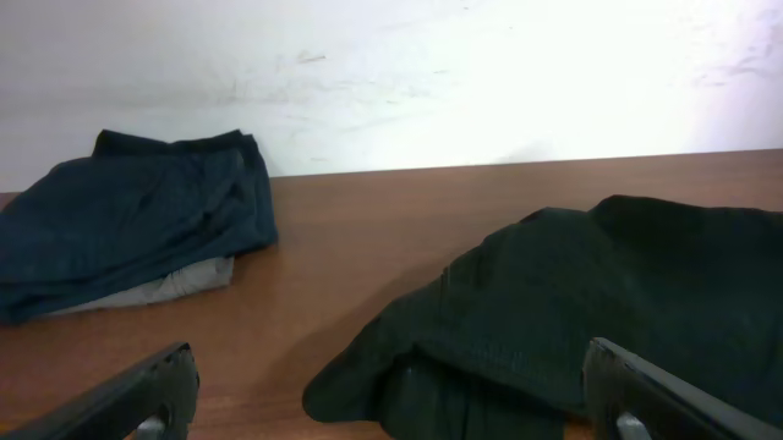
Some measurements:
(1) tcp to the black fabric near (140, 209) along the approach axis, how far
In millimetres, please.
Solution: 328 millimetres.
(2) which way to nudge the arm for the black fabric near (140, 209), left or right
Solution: Left.
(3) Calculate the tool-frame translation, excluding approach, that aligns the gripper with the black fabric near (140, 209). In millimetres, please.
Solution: 283 millimetres to the left; 109 millimetres down.
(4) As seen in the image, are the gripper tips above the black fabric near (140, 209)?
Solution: No.
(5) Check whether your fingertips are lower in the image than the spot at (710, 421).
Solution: No.
